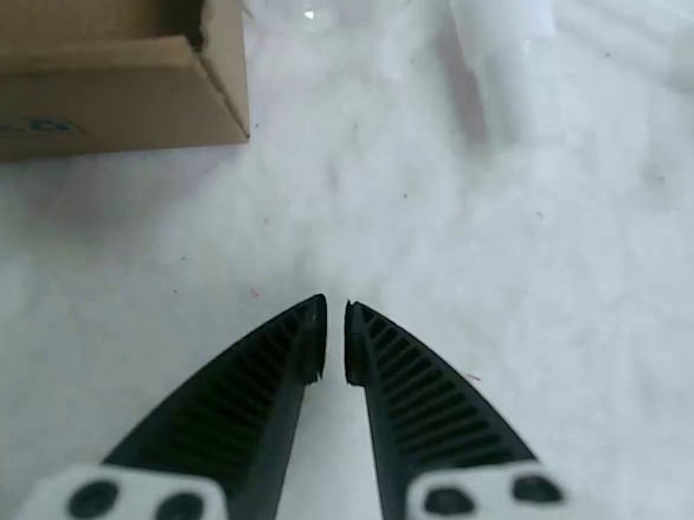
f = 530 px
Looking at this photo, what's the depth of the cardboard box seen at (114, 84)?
About 100 millimetres.
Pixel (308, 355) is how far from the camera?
I'd estimate 118 millimetres.
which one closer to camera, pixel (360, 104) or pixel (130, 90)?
It looks like pixel (130, 90) is nearer.
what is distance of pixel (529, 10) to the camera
Depth: 124 millimetres.
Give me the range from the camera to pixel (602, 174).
146 millimetres.
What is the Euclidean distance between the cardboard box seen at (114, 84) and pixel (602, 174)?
Around 123 millimetres, point to point.
